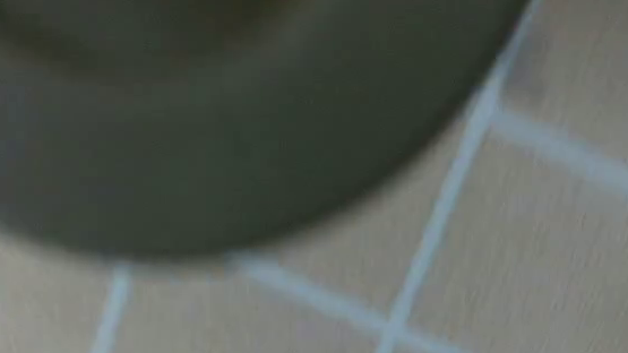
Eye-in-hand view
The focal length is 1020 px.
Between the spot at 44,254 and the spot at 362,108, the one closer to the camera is the spot at 362,108.
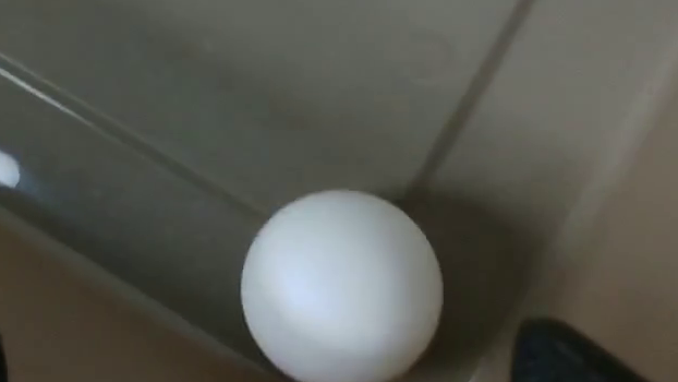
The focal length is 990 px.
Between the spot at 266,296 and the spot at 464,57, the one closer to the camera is the spot at 266,296.
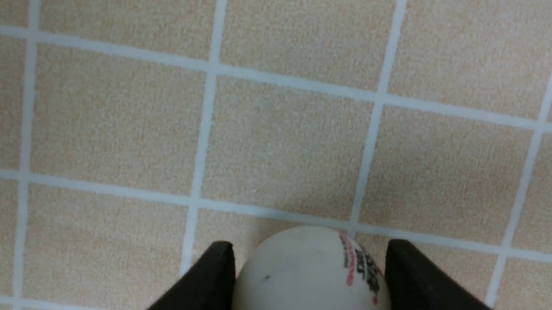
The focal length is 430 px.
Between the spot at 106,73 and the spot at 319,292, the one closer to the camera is the spot at 319,292.
